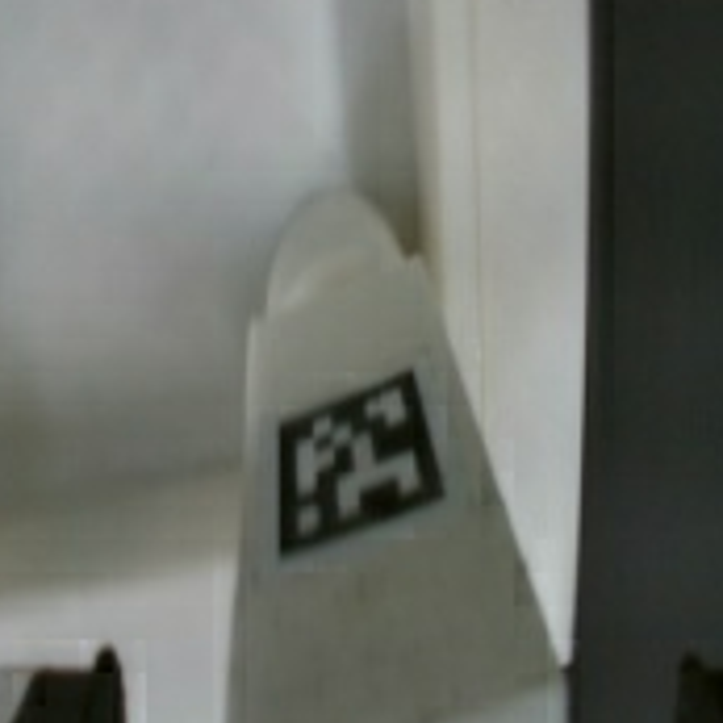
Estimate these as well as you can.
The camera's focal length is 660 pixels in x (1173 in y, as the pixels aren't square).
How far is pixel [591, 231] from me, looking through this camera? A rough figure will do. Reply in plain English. Somewhere near 158 mm.
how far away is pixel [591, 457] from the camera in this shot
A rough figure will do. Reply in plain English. Roughly 171 mm from the viewpoint.
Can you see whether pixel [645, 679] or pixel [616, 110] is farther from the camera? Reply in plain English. It's pixel [645, 679].
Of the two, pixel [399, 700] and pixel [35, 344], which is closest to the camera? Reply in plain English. It looks like pixel [399, 700] is nearer.
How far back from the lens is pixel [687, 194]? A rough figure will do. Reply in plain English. Roughly 158 mm.
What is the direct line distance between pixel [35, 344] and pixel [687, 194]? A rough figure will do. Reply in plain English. It's about 152 mm.
